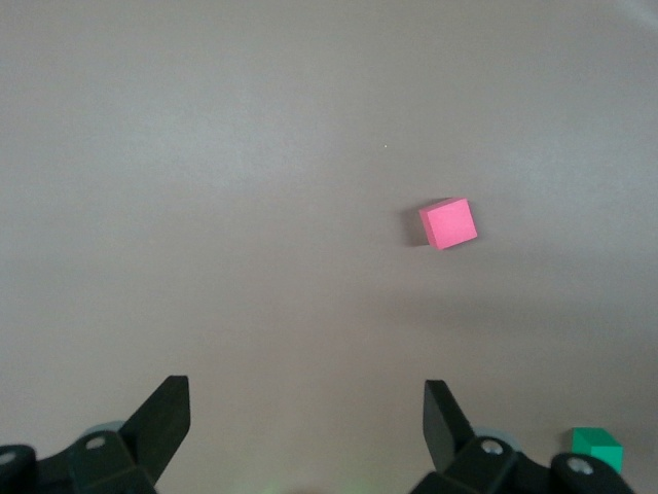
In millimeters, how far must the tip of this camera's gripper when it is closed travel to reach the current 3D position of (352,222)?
485

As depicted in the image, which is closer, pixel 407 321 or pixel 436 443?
pixel 436 443

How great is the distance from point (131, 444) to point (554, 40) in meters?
0.708

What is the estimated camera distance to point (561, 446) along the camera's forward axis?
2.245 feet

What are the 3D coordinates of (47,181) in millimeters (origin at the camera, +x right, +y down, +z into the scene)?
(-461, -113, 639)

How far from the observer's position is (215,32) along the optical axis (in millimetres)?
596

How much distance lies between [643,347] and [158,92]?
0.881 m

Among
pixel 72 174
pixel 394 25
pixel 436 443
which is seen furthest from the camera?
pixel 72 174

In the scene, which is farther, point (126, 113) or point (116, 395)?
point (116, 395)

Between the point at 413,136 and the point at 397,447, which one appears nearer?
the point at 413,136

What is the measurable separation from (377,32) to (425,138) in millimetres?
171

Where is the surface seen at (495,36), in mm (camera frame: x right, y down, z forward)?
(241, -317, 584)

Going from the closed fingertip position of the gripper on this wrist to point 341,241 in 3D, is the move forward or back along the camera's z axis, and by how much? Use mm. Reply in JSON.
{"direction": "forward", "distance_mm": 476}

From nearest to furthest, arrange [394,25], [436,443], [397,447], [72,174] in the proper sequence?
[436,443]
[394,25]
[72,174]
[397,447]

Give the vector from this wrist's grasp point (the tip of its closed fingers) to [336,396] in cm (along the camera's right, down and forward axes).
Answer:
(1.8, 18.7, 51.8)

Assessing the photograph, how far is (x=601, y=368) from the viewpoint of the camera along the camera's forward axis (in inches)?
26.00

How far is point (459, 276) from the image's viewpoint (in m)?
0.643

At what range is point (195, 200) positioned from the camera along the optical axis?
25.09 inches

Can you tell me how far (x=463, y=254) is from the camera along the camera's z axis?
637mm

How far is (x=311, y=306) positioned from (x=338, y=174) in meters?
0.218

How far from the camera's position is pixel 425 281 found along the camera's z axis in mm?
646

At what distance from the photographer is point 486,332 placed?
0.657m

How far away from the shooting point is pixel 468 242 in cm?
63.4

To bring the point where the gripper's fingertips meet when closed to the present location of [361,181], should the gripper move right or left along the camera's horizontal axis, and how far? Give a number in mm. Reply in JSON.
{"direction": "right", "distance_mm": 56}

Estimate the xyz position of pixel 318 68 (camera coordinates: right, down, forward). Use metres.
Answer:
(-0.021, -0.276, 0.600)

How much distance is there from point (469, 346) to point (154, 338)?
1.741 feet

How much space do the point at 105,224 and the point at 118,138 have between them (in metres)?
0.141
